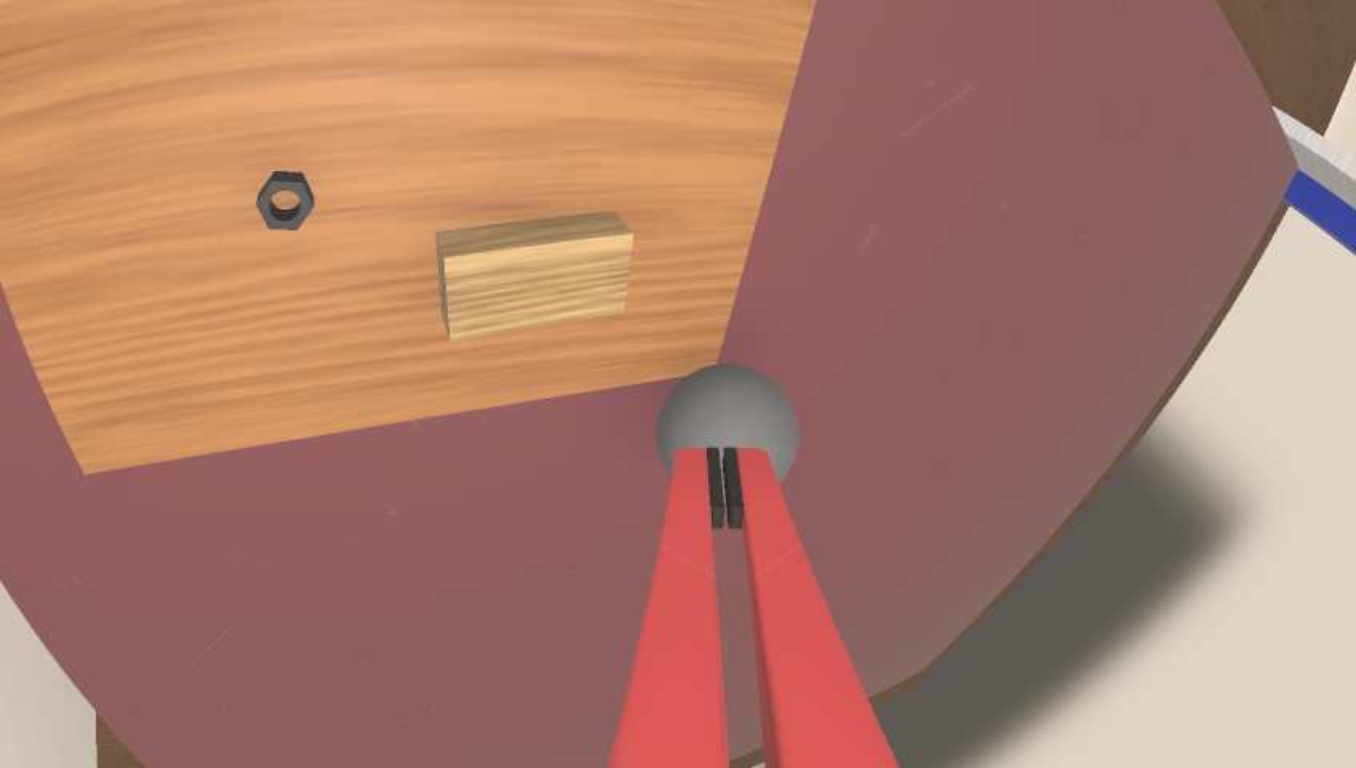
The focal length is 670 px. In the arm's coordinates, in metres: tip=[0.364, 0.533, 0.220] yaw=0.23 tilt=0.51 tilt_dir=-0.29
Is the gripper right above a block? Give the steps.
Block: at (533, 272)
Spot straight below the gripper: (531, 178)
Error right in the picture ≈ -0.007 m
Error up in the picture ≈ -0.025 m
Picture right, in the arm's axes = (cos(yaw), sin(yaw)) = (cos(0.23), sin(0.23)) = (0.974, 0.228)
Picture up, in the arm's axes = (-sin(yaw), cos(yaw)) = (-0.228, 0.974)
Move = error right × picture right + error up × picture up = -0.007 × (0.974, 0.228) + (-0.025) × (-0.228, 0.974) = (-0.001, -0.026) m
Goal = tip + move = (0.364, 0.533) + (-0.001, -0.026) = (0.363, 0.507) m
Distance to move = √((-0.001)² + (-0.026)²) = 0.026 m
Lined up (within 0.02 m)? 0.026 ≥ 0.02, so no
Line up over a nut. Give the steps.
Nut: at (291, 215)
Spot straight below the gripper: (531, 178)
Error right in the picture ≈ -0.079 m
Error up in the picture ≈ 0.012 m, after correcting for the viewing angle (in raw pixels, the point is below the landing spot)
Picture right, in the arm's axes = (cos(yaw), sin(yaw)) = (cos(0.23), sin(0.23)) = (0.974, 0.228)
Picture up, in the arm's axes = (-sin(yaw), cos(yaw)) = (-0.228, 0.974)
Move = error right × picture right + error up × picture up = -0.079 × (0.974, 0.228) + 0.012 × (-0.228, 0.974) = (-0.080, -0.006) m
Goal = tip + move = (0.364, 0.533) + (-0.080, -0.006) = (0.284, 0.527) m
Distance to move = √((-0.080)² + (-0.006)²) = 0.080 m
Lined up already (within 0.02 m)? 0.080 ≥ 0.02, so no
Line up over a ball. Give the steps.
Ball: at (728, 416)
Spot straight below the gripper: (531, 178)
Error right in the picture ≈ 0.058 m
Error up in the picture ≈ -0.098 m
Picture right, in the arm's axes = (cos(yaw), sin(yaw)) = (cos(0.23), sin(0.23)) = (0.974, 0.228)
Picture up, in the arm's axes = (-sin(yaw), cos(yaw)) = (-0.228, 0.974)
Move = error right × picture right + error up × picture up = 0.058 × (0.974, 0.228) + (-0.098) × (-0.228, 0.974) = (0.079, -0.082) m
Goal = tip + move = (0.364, 0.533) + (0.079, -0.082) = (0.443, 0.451) m
Distance to move = √(0.079² + (-0.082)²) = 0.114 m
Lined up already (within 0.02 m)? 0.114 ≥ 0.02, so no
